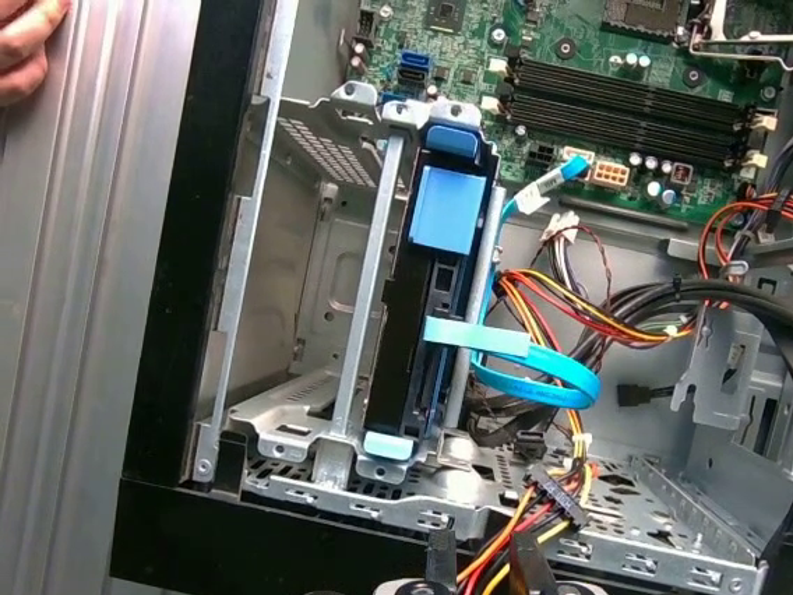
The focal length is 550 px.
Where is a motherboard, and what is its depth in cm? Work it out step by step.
Position in the image: (596, 80)
Edges: (351, 59), (763, 122)
Span in pixels = √((763 - 351)² + (122 - 59)²) = 417 px
Actual span ≈ 22.9 cm
Depth = focal length · actual span / span in pixels = 550 · 22.9 / 417 = 30.2 cm
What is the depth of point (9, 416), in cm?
35.8
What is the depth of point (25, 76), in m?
0.326
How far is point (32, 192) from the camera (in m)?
0.346
